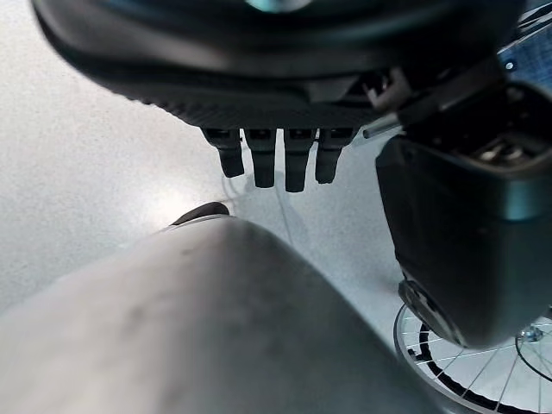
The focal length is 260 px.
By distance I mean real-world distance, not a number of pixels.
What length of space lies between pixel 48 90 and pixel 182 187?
32.2cm

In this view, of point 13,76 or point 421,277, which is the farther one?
point 13,76

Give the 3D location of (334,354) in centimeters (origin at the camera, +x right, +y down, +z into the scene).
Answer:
(1.7, 5.2, 9.7)

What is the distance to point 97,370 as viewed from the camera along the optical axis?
0.356 feet

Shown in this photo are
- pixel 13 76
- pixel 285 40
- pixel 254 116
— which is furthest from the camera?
pixel 13 76

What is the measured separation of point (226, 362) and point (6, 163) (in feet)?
2.284

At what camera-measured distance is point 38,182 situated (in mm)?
516

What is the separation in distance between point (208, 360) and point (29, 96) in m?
0.688

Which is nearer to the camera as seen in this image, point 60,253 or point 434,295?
point 434,295

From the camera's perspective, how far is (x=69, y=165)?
0.516 meters

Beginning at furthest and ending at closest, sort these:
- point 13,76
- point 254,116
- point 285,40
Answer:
point 13,76 > point 254,116 > point 285,40

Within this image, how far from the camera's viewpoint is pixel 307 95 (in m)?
0.055

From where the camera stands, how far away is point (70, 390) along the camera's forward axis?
10.2cm

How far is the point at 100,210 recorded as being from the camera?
515mm

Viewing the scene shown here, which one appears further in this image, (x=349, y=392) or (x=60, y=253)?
(x=60, y=253)

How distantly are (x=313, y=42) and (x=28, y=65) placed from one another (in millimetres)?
739

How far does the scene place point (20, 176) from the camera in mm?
516

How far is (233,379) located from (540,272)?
105 millimetres

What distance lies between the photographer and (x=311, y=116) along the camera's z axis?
6.4 cm

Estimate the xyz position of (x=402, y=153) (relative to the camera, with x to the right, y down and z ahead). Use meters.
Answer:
(0.026, -0.014, 0.059)

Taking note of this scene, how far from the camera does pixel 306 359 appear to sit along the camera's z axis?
106 millimetres

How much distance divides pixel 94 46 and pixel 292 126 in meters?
0.044

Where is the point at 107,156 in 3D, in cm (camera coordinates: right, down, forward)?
(-36.1, -11.9, 51.8)
